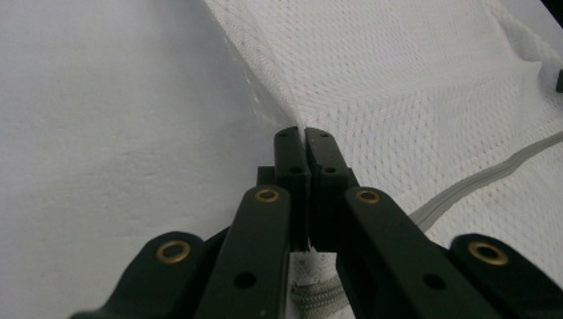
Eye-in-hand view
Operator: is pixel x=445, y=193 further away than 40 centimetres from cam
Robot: No.
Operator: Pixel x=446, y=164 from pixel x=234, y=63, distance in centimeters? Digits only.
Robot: 15.7
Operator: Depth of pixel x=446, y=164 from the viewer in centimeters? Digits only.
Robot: 19.9
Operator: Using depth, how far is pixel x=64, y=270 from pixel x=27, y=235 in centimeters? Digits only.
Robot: 1.7
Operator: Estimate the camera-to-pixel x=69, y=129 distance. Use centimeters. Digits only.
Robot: 11.2
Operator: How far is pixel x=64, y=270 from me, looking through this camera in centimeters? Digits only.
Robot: 9.5
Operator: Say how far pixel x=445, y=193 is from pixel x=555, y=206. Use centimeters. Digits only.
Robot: 12.8
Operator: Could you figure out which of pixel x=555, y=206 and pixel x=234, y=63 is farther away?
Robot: pixel x=555, y=206
